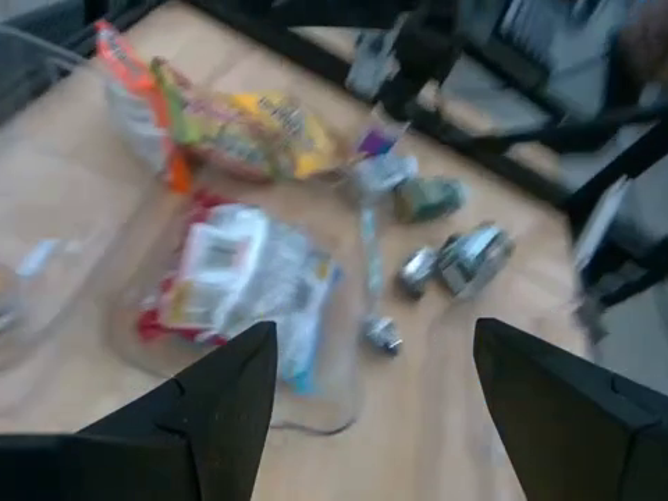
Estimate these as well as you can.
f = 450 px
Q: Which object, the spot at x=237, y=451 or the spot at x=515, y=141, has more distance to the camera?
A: The spot at x=515, y=141
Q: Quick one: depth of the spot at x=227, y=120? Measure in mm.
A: 478 mm
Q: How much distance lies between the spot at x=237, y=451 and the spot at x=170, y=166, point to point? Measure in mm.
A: 399 mm
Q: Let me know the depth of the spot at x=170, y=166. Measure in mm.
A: 431 mm
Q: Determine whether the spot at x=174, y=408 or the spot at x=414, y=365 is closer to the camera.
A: The spot at x=174, y=408
